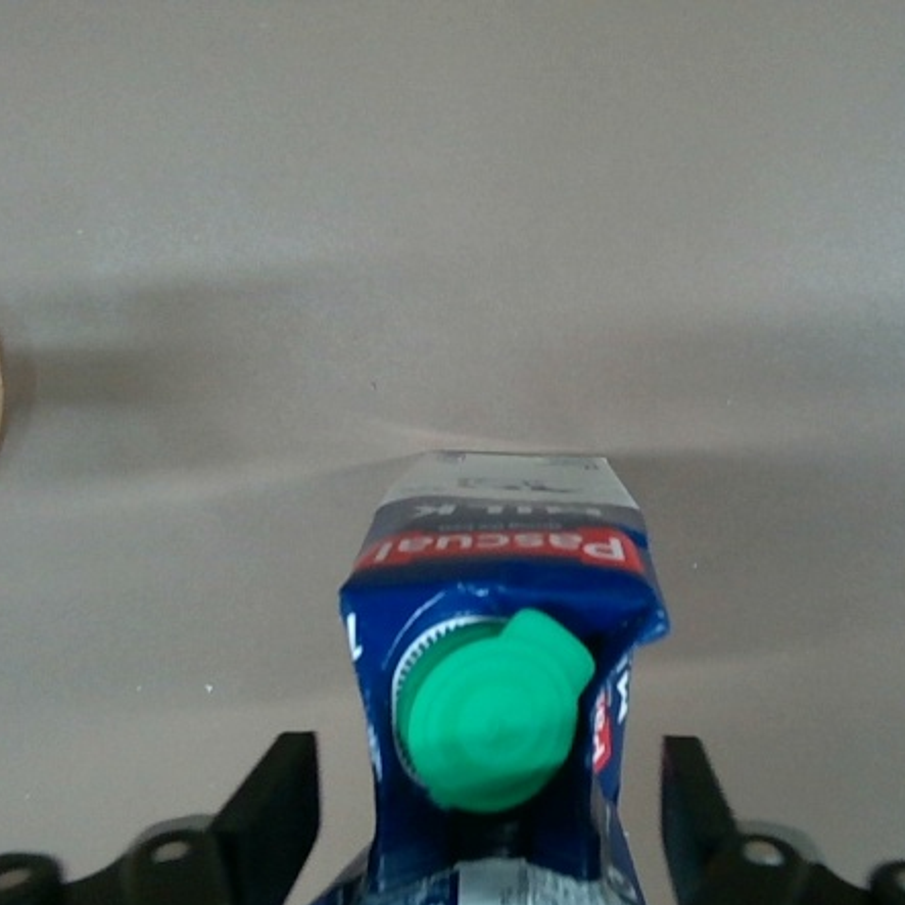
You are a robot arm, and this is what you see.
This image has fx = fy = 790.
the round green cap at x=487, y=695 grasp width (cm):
3.0
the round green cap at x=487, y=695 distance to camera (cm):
13.3
